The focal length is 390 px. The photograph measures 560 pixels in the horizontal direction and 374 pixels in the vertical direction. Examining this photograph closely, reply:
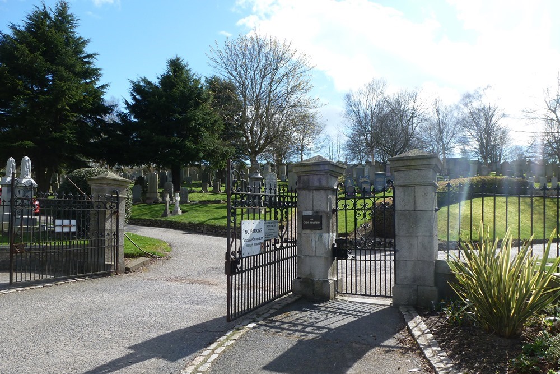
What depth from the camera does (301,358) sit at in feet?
14.1

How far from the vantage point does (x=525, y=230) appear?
533 inches

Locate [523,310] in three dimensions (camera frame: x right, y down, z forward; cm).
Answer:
(275, 139, 439)

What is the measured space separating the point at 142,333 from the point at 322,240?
10.4 feet

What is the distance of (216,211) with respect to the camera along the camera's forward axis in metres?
21.1

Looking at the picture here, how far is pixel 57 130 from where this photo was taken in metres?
25.3

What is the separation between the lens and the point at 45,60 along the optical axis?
84.3 feet

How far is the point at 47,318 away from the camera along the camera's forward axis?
229 inches

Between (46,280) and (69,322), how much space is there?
3449mm

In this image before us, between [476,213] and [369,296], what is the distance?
9.11m

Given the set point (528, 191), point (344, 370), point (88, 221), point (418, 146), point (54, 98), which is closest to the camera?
point (344, 370)

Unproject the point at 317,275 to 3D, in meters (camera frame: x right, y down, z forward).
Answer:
(0.65, 1.54, 6.76)

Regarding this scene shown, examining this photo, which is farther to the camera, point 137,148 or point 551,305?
point 137,148

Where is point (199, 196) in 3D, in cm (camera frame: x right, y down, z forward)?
(-600, 71, 2883)

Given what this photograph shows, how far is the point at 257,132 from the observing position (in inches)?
1216

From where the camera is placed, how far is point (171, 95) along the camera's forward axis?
29.4 m

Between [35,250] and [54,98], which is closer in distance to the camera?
[35,250]

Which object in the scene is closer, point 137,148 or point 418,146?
point 137,148

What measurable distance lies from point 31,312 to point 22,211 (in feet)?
9.27

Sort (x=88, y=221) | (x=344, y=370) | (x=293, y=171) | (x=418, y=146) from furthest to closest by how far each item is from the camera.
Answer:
(x=418, y=146)
(x=88, y=221)
(x=293, y=171)
(x=344, y=370)

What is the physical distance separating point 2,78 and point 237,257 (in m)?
26.0

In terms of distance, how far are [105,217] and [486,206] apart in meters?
14.0

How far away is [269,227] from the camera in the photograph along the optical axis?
632 cm
